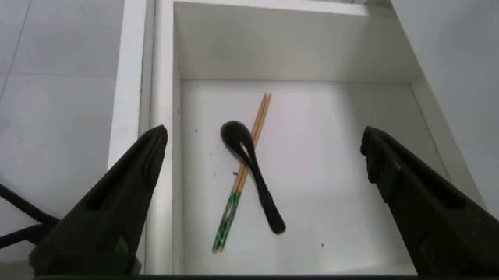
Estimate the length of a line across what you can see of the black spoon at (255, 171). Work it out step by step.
Physical size ≈ 16.0 cm
Edge pixels: (228, 121), (285, 226)
Size in the image = √((285 - 228)² + (226 - 121)²) = 119 px
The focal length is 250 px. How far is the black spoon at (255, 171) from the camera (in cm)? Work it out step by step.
Distance from the camera = focal length × physical size / size in the image = 250 × 16.0 / 119 = 33.6 cm
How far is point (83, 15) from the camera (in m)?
0.835
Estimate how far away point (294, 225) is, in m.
0.329
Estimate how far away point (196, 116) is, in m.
0.368
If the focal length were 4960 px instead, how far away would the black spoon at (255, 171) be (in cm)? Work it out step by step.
Distance from the camera = focal length × physical size / size in the image = 4960 × 16.0 / 119 = 666.9 cm
